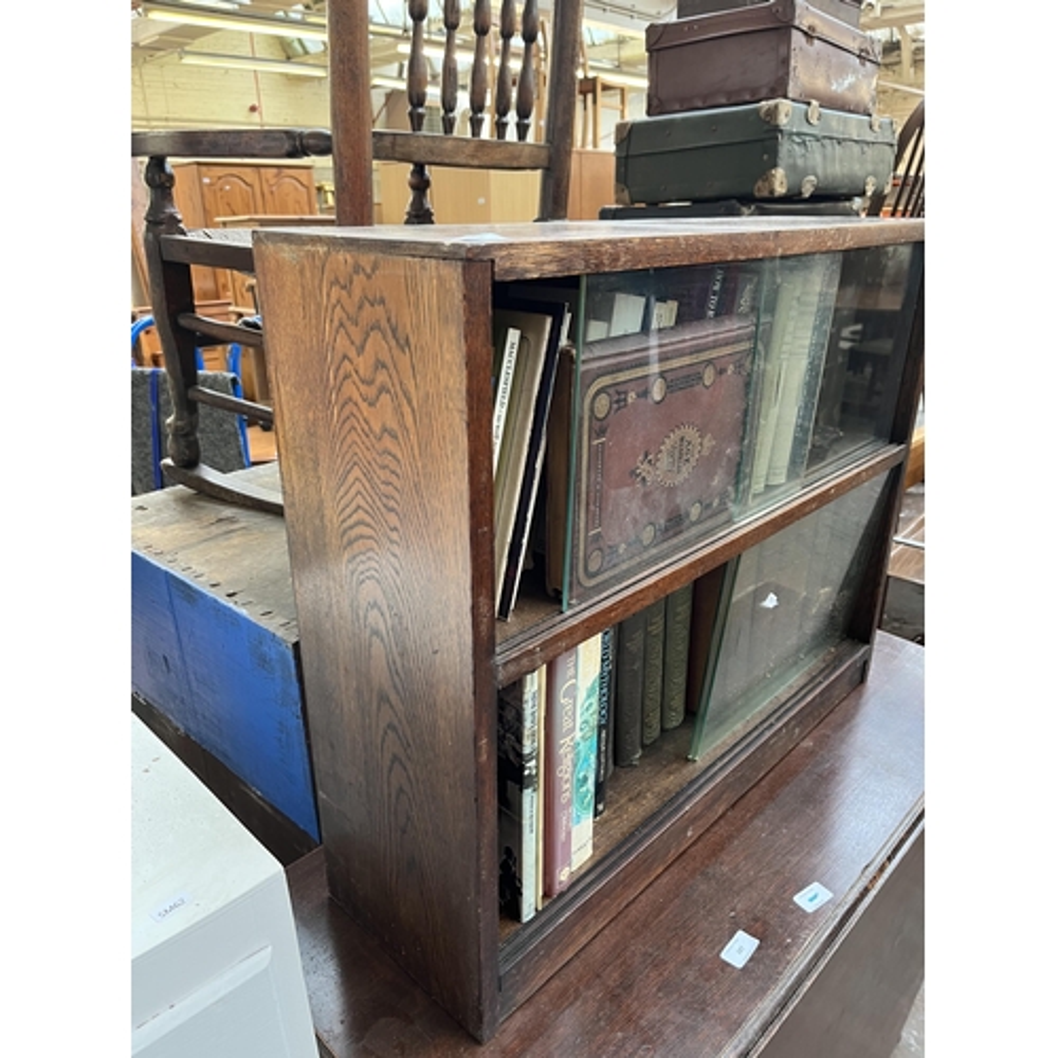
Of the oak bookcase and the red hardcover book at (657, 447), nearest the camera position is the oak bookcase.
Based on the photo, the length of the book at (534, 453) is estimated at 29 centimeters.
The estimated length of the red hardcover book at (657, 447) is 31 centimeters.
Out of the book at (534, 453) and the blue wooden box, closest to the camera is the book.
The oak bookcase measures 75 centimeters across.
